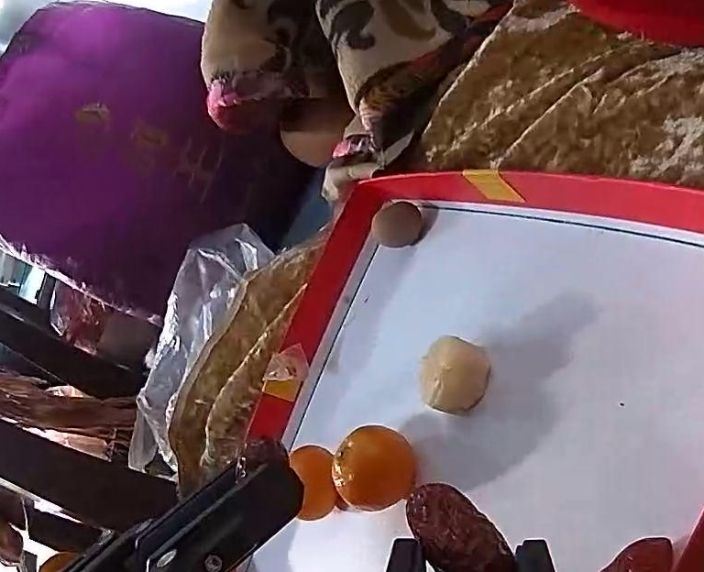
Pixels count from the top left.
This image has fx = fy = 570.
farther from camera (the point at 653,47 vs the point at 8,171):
the point at 8,171
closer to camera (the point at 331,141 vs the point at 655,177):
the point at 655,177
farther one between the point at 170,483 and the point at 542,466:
the point at 170,483
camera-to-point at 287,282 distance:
365 mm
